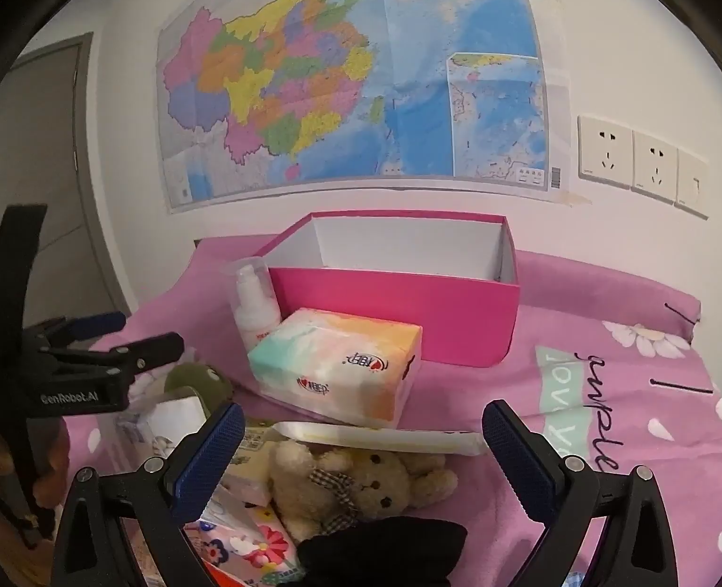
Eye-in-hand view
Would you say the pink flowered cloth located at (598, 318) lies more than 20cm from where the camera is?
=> Yep
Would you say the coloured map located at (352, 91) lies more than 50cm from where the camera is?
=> Nope
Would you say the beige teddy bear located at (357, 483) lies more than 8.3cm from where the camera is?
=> Yep
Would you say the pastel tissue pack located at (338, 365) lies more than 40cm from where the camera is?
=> Nope
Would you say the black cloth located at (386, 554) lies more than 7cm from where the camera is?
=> Yep
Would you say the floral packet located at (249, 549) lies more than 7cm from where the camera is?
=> Yep
